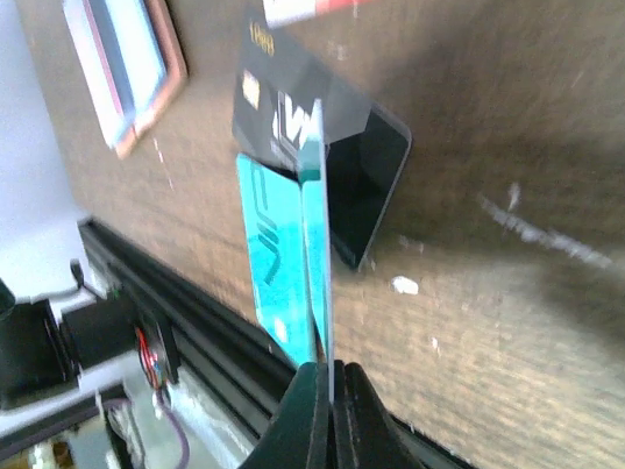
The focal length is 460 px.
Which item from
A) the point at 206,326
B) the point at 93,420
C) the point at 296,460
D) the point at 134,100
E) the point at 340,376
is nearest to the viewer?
the point at 296,460

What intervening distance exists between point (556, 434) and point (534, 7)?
0.311 ft

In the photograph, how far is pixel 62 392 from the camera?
0.40 m

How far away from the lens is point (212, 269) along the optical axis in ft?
0.87

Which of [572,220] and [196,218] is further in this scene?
[196,218]

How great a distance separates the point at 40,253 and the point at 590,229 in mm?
753

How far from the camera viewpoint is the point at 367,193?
13.5cm

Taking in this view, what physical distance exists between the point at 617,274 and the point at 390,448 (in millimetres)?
57

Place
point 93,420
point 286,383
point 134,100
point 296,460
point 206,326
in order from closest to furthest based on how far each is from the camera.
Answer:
point 296,460, point 286,383, point 134,100, point 206,326, point 93,420

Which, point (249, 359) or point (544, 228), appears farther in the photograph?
point (249, 359)

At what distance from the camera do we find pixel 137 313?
17.13 inches

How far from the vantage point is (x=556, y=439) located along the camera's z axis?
107 mm

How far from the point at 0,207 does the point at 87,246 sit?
0.13m

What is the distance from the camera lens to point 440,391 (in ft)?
0.45

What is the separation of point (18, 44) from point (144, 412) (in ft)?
1.81

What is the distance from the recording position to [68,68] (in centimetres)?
42.4

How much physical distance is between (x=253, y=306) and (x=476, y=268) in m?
0.14

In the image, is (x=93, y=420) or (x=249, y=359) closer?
(x=249, y=359)

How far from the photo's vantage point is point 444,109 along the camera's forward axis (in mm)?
105

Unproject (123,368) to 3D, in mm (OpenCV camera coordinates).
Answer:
(-302, 214, 735)

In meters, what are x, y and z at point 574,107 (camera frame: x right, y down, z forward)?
(0.048, -0.023, 0.082)

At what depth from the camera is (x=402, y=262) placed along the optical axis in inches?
5.22

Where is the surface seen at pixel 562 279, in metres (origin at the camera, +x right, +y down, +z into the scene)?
(0.053, 0.010, 0.094)
